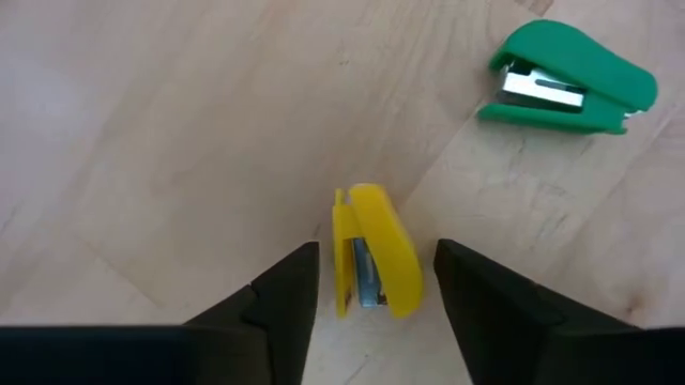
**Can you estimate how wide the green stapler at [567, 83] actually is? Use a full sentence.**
Edge to edge, the green stapler at [567, 83] spans 1.0 inches.

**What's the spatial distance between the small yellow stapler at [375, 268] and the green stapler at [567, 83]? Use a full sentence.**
The small yellow stapler at [375, 268] and the green stapler at [567, 83] are 2.8 inches apart.

